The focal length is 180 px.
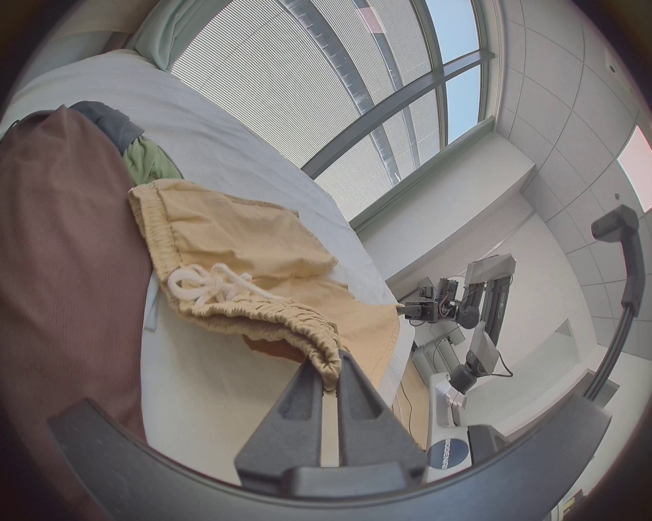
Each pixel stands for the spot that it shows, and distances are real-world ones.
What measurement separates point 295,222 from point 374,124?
1.37 m

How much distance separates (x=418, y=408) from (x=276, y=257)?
212.4 centimetres

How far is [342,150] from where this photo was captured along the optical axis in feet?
4.47

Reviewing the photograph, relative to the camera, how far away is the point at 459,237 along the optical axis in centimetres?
212.8

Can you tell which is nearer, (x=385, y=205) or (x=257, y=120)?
(x=257, y=120)

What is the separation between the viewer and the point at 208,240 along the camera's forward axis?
0.610 ft

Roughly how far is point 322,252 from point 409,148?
196.1 centimetres

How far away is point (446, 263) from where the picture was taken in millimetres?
2407

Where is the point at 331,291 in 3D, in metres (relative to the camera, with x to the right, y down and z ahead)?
(0.014, 0.077, 0.433)

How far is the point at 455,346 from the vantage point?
6.270 ft

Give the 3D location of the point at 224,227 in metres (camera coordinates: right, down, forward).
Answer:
(-0.154, -0.051, 0.243)

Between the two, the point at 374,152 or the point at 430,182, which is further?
the point at 430,182

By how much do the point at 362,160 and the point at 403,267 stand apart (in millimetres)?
1318

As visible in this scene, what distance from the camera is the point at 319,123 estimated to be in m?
1.20

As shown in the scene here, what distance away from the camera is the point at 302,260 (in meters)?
0.33

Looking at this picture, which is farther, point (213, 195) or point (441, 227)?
point (441, 227)

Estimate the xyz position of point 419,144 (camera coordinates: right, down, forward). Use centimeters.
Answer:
(109.5, -136.0, 167.3)

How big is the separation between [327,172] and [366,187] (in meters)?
0.61

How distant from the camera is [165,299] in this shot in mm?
146

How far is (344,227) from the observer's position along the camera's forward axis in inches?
48.97

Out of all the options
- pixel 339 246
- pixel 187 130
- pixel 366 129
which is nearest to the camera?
pixel 187 130

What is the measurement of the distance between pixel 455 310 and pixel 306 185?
1035 millimetres

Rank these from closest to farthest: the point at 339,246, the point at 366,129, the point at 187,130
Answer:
the point at 187,130, the point at 339,246, the point at 366,129
